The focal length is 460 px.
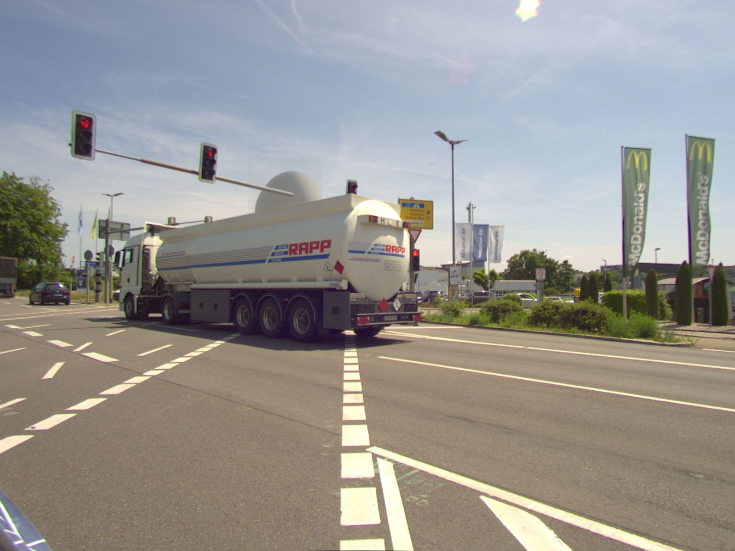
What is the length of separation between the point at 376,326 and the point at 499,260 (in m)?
38.1

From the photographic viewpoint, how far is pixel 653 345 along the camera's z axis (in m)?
12.5

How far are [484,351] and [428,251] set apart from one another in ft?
9.17

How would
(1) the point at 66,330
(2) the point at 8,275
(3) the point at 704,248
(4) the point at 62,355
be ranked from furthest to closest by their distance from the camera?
(2) the point at 8,275, (3) the point at 704,248, (1) the point at 66,330, (4) the point at 62,355

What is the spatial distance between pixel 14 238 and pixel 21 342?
68854mm

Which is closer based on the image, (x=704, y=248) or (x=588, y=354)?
(x=588, y=354)

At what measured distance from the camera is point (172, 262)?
16445 millimetres

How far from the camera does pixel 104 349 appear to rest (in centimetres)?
1104

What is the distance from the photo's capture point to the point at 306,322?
10.9 metres

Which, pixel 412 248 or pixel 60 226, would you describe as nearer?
pixel 412 248

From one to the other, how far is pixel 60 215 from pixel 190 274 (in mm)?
78696

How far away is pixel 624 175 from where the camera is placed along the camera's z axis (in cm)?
2464

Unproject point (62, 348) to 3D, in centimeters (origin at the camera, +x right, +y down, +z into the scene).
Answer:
(-746, 174, 1114)

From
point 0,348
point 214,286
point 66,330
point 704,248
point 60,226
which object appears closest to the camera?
point 0,348

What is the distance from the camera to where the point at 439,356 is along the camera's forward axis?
10.2 m

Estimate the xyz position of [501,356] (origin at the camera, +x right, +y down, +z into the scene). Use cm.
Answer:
(299, 174, 1024)

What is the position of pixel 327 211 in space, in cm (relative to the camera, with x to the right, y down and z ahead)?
(-95, -149, 1101)

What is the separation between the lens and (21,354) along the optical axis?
10207 mm

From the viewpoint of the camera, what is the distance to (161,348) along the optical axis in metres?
11.4

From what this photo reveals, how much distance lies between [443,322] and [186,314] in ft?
29.1

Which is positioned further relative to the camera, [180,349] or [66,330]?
[66,330]

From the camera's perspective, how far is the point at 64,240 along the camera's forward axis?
260ft

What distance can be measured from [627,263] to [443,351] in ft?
60.1
